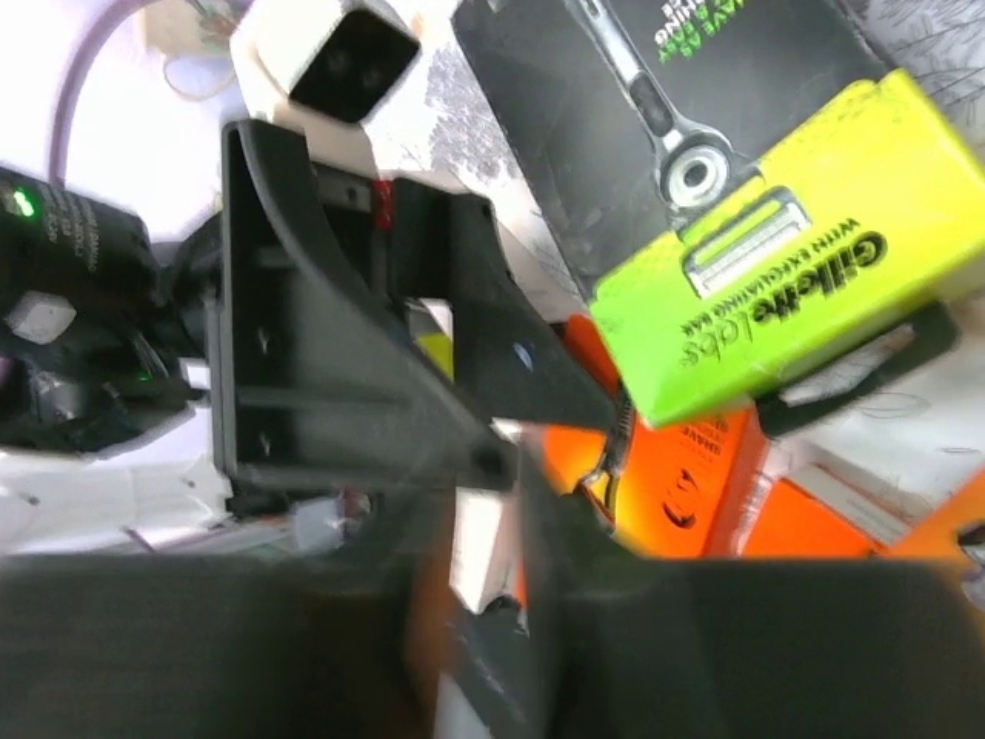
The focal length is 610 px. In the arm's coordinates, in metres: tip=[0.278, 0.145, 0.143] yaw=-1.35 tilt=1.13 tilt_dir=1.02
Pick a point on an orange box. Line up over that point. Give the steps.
Orange box: at (685, 485)
Spot straight below the gripper: (646, 421)
Offset right in the picture ≈ -0.027 m, ignoring height (the point only appears right of the landing spot because of the viewpoint)
Offset up in the picture ≈ -0.040 m
Picture right, in the arm's axes = (cos(yaw), sin(yaw)) = (cos(-1.35), sin(-1.35)) = (0.219, -0.976)
Picture up, in the arm's axes = (-sin(yaw), cos(yaw)) = (0.976, 0.219)
Move = offset right × picture right + offset up × picture up = -0.027 × (0.219, -0.976) + (-0.040) × (0.976, 0.219) = (-0.045, 0.018) m
New position = tip + move = (0.278, 0.145) + (-0.045, 0.018) = (0.233, 0.163) m
Distance to move = √((-0.045)² + 0.018²) = 0.048 m
Lined up before moving (within 0.02 m)? 0.048 ≥ 0.02, so no
